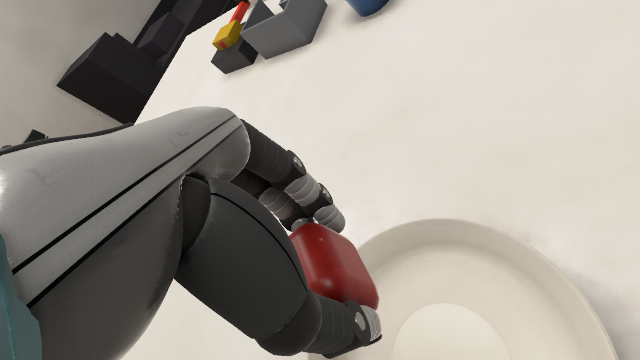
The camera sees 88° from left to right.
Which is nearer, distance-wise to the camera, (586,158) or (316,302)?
(316,302)

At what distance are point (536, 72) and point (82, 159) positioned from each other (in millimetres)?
446

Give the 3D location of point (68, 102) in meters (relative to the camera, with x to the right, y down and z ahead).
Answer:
(-2.133, -0.657, 2.843)

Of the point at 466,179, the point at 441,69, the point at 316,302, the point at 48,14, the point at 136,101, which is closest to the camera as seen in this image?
the point at 316,302

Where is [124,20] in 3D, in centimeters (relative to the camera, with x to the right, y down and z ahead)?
(-183.3, -149.6, 314.4)

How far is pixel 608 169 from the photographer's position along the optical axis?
0.29 metres

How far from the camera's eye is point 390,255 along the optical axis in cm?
35.1

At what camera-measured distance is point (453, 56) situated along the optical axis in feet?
1.54

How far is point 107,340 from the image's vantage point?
58mm

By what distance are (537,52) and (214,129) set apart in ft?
1.40

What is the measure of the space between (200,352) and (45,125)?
3113mm

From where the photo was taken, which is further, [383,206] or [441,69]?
[441,69]

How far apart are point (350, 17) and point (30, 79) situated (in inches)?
122.33

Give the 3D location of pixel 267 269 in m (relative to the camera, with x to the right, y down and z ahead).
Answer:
(-0.014, 0.023, 0.088)

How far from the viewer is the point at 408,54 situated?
530 millimetres

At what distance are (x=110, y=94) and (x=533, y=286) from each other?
297.2 cm

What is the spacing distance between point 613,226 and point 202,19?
9.935ft

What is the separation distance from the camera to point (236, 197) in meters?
0.09

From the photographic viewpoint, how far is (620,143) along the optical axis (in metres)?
0.30

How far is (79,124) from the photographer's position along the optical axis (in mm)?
2902

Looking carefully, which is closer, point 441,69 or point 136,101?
point 441,69

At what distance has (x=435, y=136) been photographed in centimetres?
42.6

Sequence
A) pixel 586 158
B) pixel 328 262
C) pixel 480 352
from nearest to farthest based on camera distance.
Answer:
pixel 328 262
pixel 480 352
pixel 586 158
